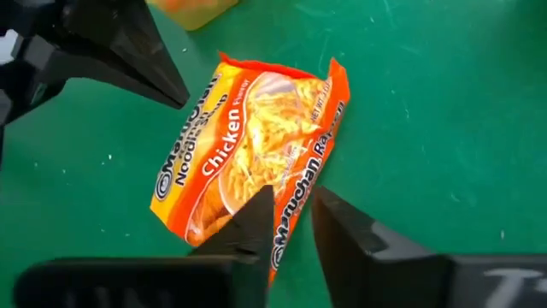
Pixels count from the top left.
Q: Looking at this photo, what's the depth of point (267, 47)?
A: ~0.234 metres.
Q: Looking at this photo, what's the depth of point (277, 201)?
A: ~0.152 metres.
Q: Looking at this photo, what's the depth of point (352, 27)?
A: ~0.207 metres.
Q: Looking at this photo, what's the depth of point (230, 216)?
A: ~0.152 metres.
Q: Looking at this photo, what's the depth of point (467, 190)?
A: ~0.146 metres.
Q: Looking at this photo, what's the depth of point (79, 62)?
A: ~0.160 metres.
